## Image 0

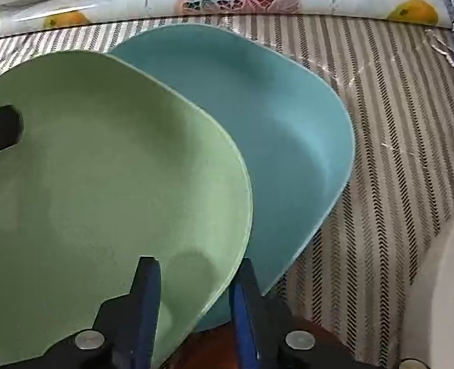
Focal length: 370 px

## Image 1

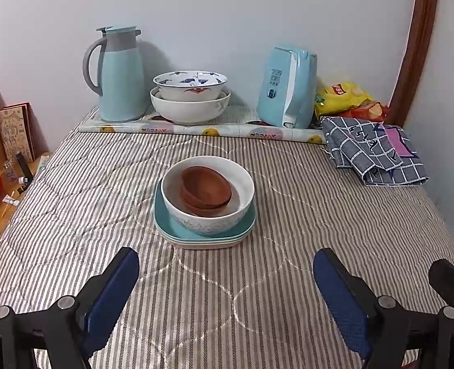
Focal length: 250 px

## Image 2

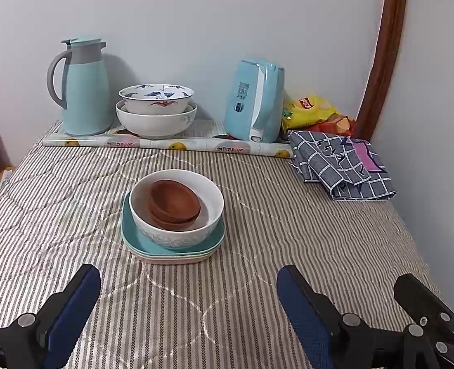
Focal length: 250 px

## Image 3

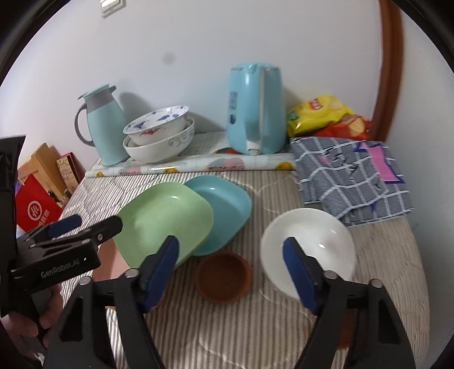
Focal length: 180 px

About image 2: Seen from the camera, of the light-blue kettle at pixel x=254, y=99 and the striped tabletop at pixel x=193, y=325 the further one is the light-blue kettle.
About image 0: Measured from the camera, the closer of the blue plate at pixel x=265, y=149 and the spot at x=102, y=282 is the spot at x=102, y=282.
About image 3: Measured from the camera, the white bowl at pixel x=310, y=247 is 8.5 in away.
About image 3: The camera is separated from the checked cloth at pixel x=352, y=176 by 10.9 in.
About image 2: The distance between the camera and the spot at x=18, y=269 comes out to 9.8 in.
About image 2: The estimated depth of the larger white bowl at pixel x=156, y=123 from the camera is 20.0 in.
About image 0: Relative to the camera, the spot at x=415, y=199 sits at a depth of 6.8 in.
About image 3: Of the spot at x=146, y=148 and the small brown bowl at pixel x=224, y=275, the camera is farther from the spot at x=146, y=148.
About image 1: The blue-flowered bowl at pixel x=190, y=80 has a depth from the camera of 24.9 in.
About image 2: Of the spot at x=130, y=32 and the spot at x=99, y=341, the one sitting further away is the spot at x=130, y=32.
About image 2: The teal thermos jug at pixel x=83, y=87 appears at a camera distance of 18.9 in.
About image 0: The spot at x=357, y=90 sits 8.1 in from the camera.
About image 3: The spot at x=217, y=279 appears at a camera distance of 8.1 in.
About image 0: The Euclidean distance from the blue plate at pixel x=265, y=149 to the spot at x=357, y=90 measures 2.9 in.
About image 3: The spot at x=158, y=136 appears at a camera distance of 13.7 in.
